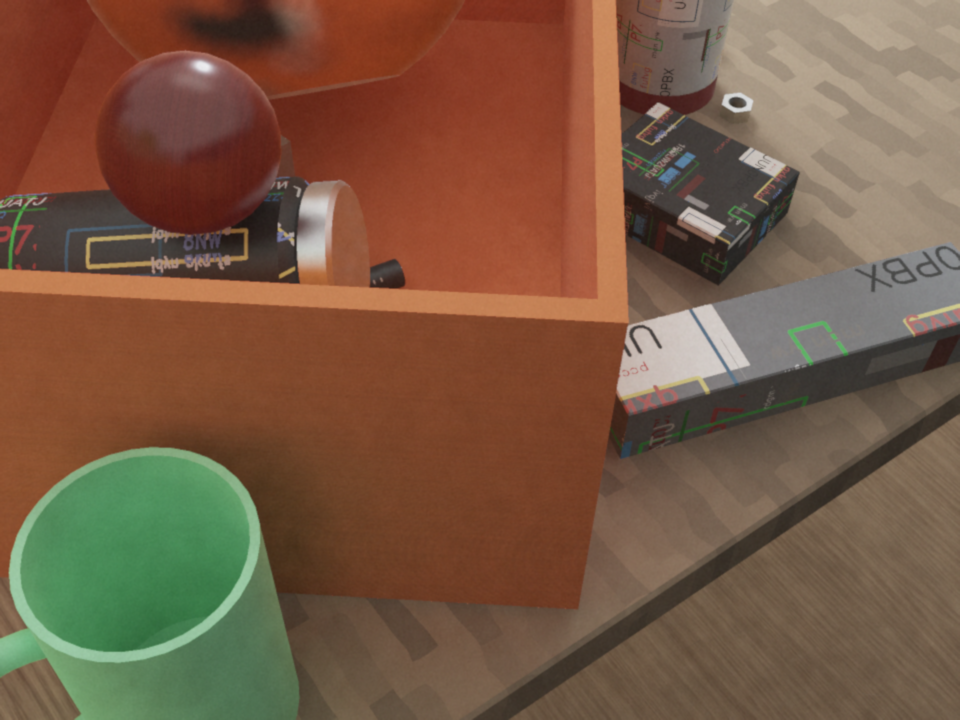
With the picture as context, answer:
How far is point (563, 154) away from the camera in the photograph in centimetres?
60.5

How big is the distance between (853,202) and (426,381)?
35.0 centimetres

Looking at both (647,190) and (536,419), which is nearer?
(536,419)

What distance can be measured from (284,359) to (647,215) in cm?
27.7

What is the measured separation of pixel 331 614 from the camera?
0.451 metres

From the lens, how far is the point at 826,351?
0.498m

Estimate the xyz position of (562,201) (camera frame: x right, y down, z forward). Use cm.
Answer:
(4.2, -8.1, 58.8)

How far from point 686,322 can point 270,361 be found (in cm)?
22.6

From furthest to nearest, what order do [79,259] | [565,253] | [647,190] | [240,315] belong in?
[647,190] → [565,253] → [79,259] → [240,315]

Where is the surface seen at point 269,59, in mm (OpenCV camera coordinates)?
(-91, -130, 497)

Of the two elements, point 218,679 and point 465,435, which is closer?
point 218,679

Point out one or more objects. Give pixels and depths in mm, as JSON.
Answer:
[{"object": "nut", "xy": [736, 108], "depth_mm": 644}, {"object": "ball", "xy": [188, 143], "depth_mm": 394}]

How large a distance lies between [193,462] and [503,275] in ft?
0.788

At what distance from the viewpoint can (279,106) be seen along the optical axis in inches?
25.41

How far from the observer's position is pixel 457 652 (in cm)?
44.1

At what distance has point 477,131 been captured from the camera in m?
0.634

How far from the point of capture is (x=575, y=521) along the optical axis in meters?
0.403

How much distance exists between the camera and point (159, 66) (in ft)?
1.318
